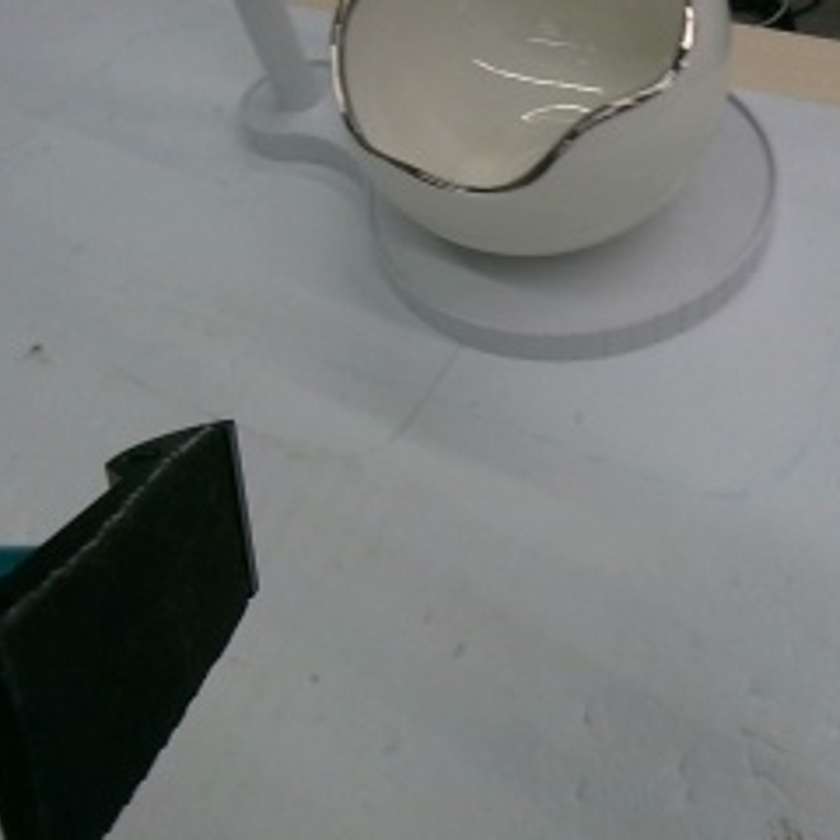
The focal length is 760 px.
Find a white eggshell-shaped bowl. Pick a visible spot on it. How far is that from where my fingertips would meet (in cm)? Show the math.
Where the fingertips would meet: at (587, 463), depth ≈ 11.2 cm
White eggshell-shaped bowl: at (523, 120), depth ≈ 31.8 cm
Forward = object depth - fingertip depth = 31.8 - 11.2 = 20.6 cm
Right of the fingertips ≈ -1.1 cm
Down from the fingertips ≈ -13.2 cm
Straight-line distance = √(forward² + right² + down²) = √(20.6² + (-1.1)² + (-13.2)²) = 24.5 cm
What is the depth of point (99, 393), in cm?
29.6
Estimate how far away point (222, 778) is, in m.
0.218
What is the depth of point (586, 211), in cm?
24.1
